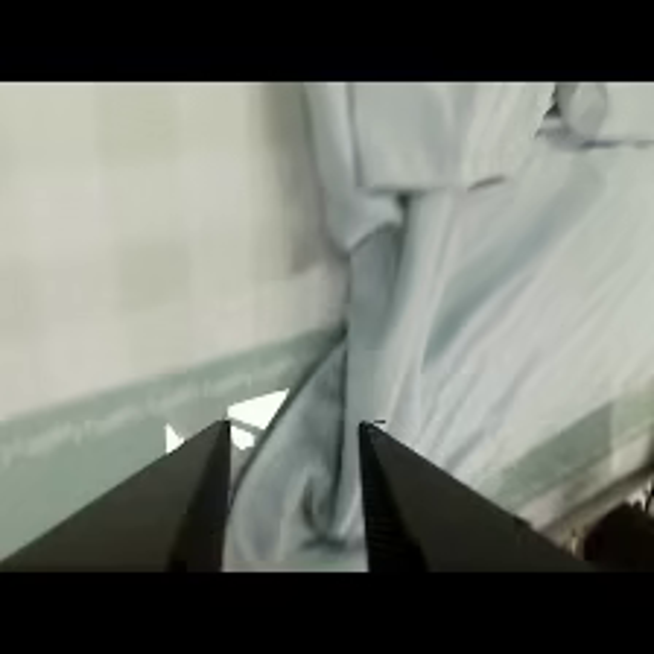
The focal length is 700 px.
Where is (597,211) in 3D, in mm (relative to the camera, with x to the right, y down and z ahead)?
(241, -105, 578)

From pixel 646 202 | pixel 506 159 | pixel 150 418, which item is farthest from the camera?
pixel 646 202

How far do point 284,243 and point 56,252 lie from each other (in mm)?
127

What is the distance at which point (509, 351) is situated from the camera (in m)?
0.572

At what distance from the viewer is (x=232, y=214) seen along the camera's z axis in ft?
1.190

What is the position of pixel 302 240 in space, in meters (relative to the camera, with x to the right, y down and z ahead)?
(-0.001, -0.055, 0.398)

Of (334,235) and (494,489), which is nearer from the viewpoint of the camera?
(334,235)

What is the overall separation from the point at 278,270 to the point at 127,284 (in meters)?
0.091

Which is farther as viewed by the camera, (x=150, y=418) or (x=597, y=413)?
(x=597, y=413)

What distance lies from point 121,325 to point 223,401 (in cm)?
8.3

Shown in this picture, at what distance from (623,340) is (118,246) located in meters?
0.540

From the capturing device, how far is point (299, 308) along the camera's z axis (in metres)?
0.414

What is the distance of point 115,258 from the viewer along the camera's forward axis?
1.086 feet

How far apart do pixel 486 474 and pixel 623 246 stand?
237 mm

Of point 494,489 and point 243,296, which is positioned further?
point 494,489

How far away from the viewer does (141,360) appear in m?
0.359

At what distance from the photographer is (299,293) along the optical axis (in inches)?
16.12

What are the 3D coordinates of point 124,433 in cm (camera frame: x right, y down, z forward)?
(-9.4, 5.0, 36.7)

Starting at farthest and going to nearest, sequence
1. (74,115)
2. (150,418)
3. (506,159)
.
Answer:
(506,159) > (150,418) > (74,115)

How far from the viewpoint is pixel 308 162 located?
1.248ft

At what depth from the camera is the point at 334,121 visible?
0.382 m

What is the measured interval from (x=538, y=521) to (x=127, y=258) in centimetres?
54.9

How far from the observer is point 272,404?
42.7cm
